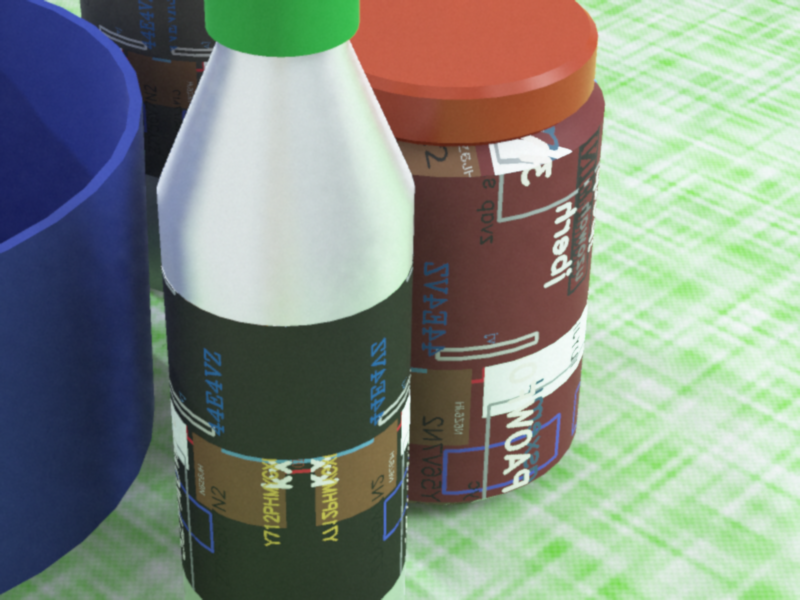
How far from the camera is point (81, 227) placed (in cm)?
41.6

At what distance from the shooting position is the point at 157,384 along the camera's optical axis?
0.515 meters

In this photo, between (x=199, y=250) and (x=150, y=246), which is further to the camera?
(x=150, y=246)

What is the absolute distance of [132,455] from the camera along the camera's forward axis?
0.475 meters

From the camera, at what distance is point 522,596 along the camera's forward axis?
1.466 ft

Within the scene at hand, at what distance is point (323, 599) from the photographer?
412mm

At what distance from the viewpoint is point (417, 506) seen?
18.65 inches

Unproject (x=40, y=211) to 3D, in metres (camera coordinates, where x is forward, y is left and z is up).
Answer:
(0.535, 0.104, 0.026)

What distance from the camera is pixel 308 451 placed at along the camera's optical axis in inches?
15.23

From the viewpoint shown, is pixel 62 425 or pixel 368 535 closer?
pixel 368 535

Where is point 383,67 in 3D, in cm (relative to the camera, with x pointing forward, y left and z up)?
(41.2, 0.4, 5.2)

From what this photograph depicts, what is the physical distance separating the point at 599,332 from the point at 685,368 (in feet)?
0.094

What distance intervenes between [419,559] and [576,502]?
4.6 centimetres

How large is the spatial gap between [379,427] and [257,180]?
6.7 centimetres

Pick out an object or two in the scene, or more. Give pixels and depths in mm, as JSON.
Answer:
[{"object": "jar", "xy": [491, 227], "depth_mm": 421}]

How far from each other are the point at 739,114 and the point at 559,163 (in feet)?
0.807

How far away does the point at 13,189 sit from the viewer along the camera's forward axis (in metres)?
0.537
